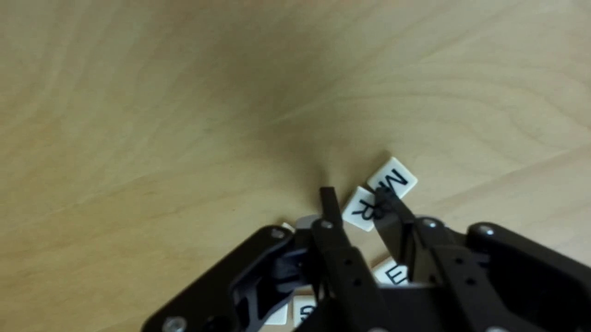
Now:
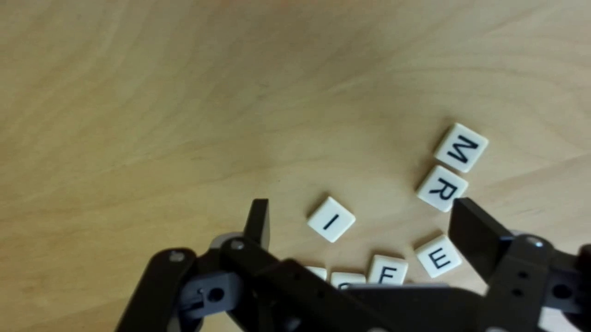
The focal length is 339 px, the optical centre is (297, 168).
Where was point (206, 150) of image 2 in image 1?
[158, 184]
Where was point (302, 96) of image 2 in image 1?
[249, 127]
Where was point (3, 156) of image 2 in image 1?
out of view
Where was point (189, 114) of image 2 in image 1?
[139, 150]
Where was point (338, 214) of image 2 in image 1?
hidden
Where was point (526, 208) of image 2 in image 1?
[473, 221]
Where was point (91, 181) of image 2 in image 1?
[43, 222]
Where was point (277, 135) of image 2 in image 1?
[227, 166]
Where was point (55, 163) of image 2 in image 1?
[4, 206]
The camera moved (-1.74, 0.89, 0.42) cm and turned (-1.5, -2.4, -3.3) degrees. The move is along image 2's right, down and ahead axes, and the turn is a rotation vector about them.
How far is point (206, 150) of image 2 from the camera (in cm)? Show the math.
Match in image 1: (158, 184)
Lens distortion: small
Without the rotation = (158, 184) rotated by (1.5, 2.4, 3.3) degrees = (174, 167)
Parallax in x = 174 - 206 = -32 px
Pixels from centre = 174 - 297 = -123 px
Depth = (focal length * move right - pixels from centre * move ahead) / parallax = (339 * (-1.74) - (-123) * 0.42) / (-32) = (-589.86 - (-51.66)) / (-32) = -538.2 / (-32) = 16.8 cm
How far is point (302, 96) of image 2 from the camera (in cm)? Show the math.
Match in image 1: (249, 127)
Lens distortion: small
Without the rotation = (249, 127) rotated by (1.5, 2.4, 3.3) degrees = (266, 116)
Parallax in x = 266 - 302 = -36 px
Pixels from centre = 266 - 297 = -31 px
Depth = (focal length * move right - pixels from centre * move ahead) / parallax = (339 * (-1.74) - (-31) * 0.42) / (-36) = (-589.86 - (-13.02)) / (-36) = -576.84 / (-36) = 16.0 cm
